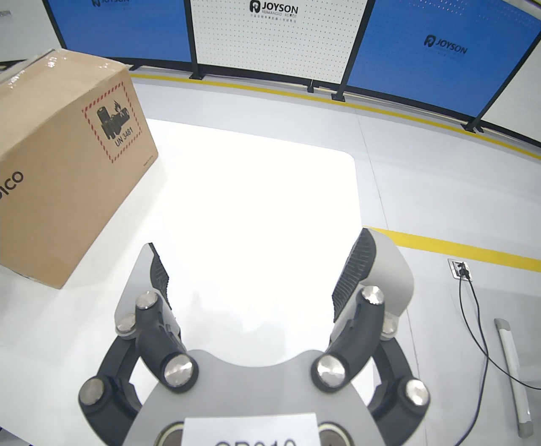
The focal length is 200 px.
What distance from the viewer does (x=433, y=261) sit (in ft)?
3.703

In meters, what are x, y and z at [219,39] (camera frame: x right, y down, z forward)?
(-0.397, -1.783, 1.825)

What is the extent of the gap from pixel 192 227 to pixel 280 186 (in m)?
0.182

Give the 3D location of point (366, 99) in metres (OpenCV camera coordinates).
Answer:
(1.113, -1.355, 2.084)

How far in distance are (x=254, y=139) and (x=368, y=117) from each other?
1950 millimetres

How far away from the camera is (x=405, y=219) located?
125.0cm

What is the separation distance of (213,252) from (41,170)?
8.69 inches

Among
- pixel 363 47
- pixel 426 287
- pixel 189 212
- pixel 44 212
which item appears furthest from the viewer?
pixel 363 47

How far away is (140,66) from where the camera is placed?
7.007ft

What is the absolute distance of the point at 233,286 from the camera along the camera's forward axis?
29.1 centimetres

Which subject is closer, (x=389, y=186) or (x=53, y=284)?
(x=53, y=284)

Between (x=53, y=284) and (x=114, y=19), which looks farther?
(x=114, y=19)

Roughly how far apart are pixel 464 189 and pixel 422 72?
48.98 inches

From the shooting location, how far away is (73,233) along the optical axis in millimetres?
271

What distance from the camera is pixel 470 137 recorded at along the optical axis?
75.18 inches

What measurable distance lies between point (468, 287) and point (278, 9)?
2448 millimetres

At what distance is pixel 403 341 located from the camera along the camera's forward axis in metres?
0.890

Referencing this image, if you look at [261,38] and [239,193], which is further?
[261,38]

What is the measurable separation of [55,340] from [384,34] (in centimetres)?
264.0

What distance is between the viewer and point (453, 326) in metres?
0.935

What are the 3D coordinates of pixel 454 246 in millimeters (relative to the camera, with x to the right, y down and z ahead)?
(1178, 113, 1191)

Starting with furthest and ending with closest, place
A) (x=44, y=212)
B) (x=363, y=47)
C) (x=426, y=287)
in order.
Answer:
(x=363, y=47) → (x=426, y=287) → (x=44, y=212)

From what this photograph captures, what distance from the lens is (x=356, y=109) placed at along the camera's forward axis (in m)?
1.966
